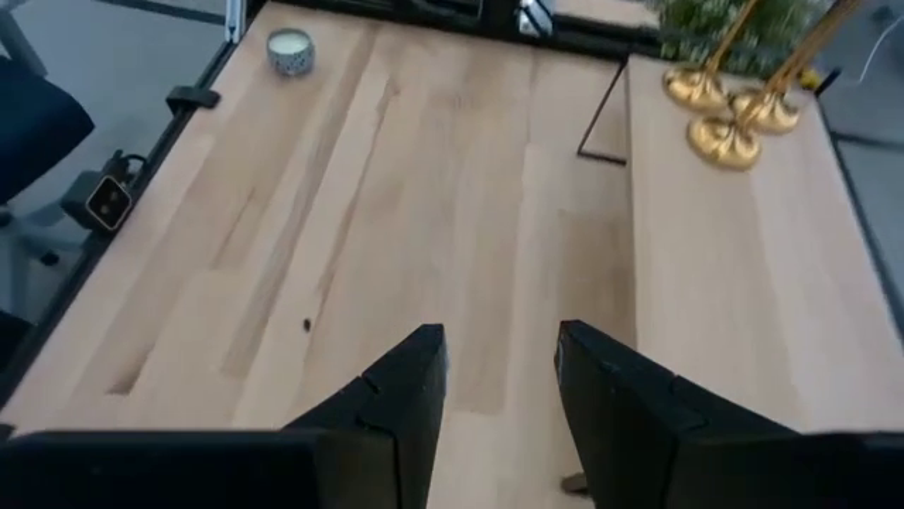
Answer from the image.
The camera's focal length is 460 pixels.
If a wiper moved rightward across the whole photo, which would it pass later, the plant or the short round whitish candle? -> The plant
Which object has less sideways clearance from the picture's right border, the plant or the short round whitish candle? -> The plant
